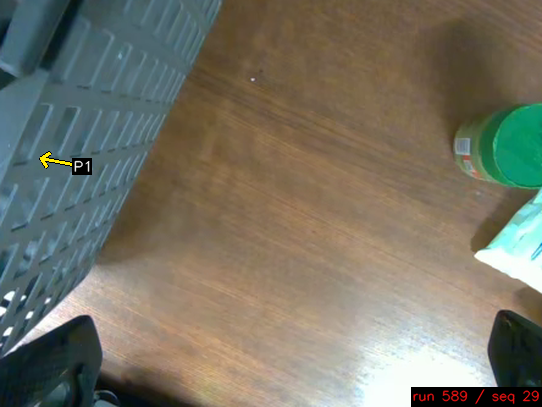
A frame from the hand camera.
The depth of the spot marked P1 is 17.0 centimetres.
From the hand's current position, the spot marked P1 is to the left.
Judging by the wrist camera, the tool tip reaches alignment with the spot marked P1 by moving up.
